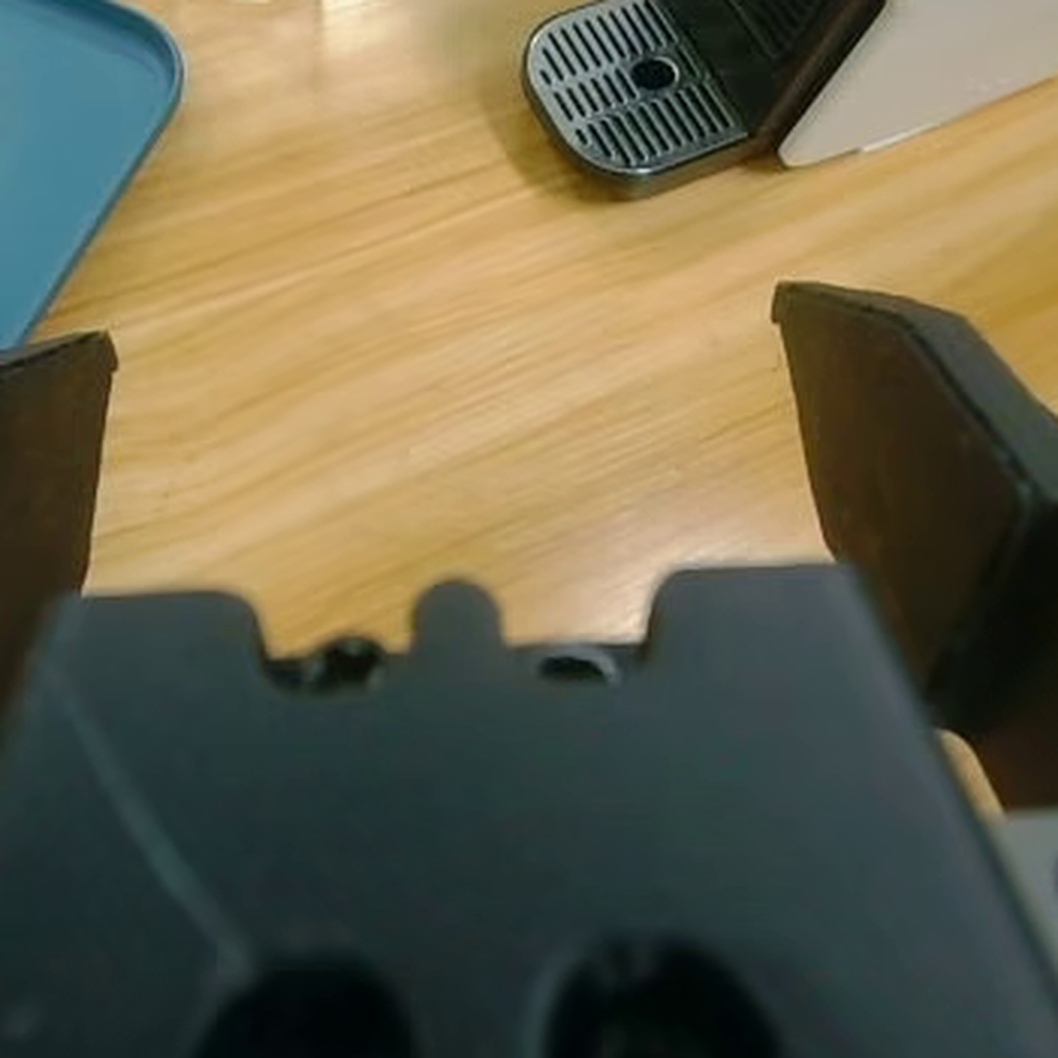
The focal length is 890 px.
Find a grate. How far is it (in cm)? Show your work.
Pixel: (622, 88)
Opposite edges: (565, 12), (677, 166)
Span in pixels = sqrt((677 - 565)^2 + (166 - 12)^2) = 190 px
Actual span ≈ 8.2 cm
Depth = focal length * actual span / span in pixels = 890 * 8.2 / 190 = 38.4 cm
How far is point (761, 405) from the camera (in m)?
0.35
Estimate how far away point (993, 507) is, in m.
0.08
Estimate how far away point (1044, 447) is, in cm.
7.7
